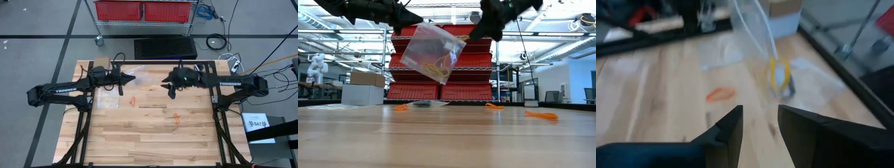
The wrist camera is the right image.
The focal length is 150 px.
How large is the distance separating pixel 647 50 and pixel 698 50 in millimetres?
187

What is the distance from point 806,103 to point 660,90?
1.261ft

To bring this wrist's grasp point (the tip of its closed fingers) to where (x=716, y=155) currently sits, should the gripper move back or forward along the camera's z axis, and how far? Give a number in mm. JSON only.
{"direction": "back", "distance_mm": 68}

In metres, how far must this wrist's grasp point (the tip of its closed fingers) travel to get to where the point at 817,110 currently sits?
0.285

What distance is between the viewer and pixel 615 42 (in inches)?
21.43

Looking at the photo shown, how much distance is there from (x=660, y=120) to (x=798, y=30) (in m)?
0.513

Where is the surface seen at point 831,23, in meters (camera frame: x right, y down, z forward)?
(1.077, -0.770, 1.894)

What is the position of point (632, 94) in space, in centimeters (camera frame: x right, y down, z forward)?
(-31.4, 2.5, 41.2)

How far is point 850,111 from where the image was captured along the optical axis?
0.339 metres

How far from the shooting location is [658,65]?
47.9 cm

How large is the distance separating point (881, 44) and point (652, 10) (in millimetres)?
2545

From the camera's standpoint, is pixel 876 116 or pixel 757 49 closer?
pixel 876 116

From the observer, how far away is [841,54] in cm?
139.7

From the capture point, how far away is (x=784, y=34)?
1.726 feet

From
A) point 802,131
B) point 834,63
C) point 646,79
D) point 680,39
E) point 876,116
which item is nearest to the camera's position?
point 802,131

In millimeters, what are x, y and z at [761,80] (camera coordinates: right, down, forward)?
(43, -11, 411)

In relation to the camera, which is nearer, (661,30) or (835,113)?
(835,113)

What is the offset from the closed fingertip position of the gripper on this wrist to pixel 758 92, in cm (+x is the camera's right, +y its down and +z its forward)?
(2.3, 0.1, 27.8)

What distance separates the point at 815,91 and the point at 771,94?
0.111m

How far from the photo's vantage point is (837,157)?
0.163 ft

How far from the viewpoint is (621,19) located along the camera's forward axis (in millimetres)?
1458

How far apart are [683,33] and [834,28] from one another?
1.896 meters

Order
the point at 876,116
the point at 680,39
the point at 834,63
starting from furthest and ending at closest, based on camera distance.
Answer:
the point at 680,39 → the point at 834,63 → the point at 876,116

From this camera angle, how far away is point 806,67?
1.415ft

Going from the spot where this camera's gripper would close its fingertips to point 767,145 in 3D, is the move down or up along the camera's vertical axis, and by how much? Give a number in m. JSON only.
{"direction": "down", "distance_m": 0.104}

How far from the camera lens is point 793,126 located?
80 millimetres
